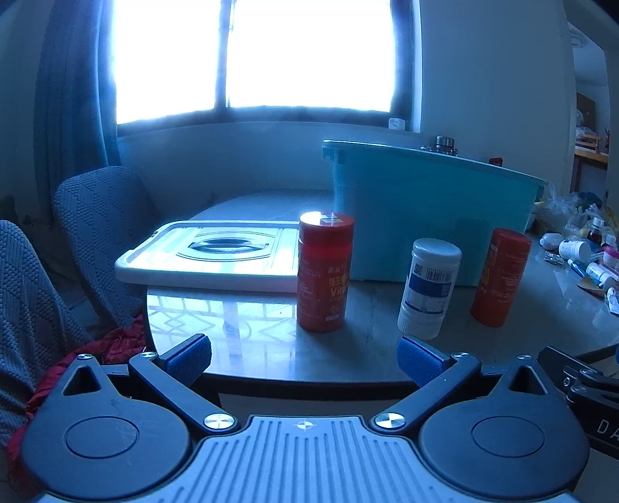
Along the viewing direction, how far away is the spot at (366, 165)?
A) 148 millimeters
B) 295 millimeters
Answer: B) 295 millimeters
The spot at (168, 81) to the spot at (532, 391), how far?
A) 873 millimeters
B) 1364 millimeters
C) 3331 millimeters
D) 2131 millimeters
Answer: B) 1364 millimeters
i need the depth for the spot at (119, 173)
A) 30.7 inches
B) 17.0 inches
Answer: A) 30.7 inches
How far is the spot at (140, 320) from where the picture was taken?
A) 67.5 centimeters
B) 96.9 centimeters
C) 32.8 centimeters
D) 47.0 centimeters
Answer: A) 67.5 centimeters
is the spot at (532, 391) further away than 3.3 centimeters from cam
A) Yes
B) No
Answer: A) Yes
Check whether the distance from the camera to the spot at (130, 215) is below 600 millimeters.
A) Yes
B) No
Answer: B) No
